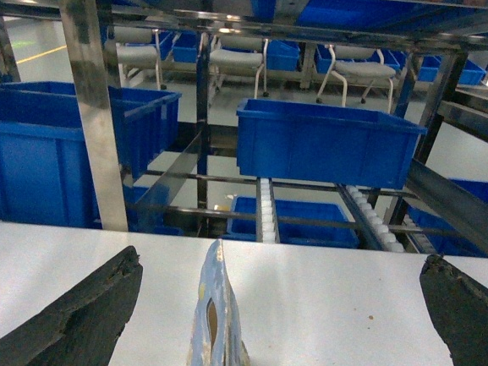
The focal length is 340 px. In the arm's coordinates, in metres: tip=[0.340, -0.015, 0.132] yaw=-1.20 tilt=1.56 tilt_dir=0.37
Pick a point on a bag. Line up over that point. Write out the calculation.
Bag: pixel (216, 326)
Spot straight below the gripper: below the image
Offset right in the image: about -0.025 m
Offset up in the image: about 0.058 m
Image right, in the arm's axes = (cos(yaw), sin(yaw)) = (cos(-1.20), sin(-1.20)) = (0.362, -0.932)
Image up, in the arm's axes = (-sin(yaw), cos(yaw)) = (0.932, 0.362)
Move = offset right * image right + offset up * image up = -0.025 * (0.362, -0.932) + 0.058 * (0.932, 0.362) = (0.045, 0.044) m
Goal = tip + move = (0.340, -0.015) + (0.045, 0.044) = (0.385, 0.029) m
Length of the move = sqrt(0.045^2 + 0.044^2) = 0.063 m
Lined up before the move (within 0.02 m)? 0.063 >= 0.02, so no
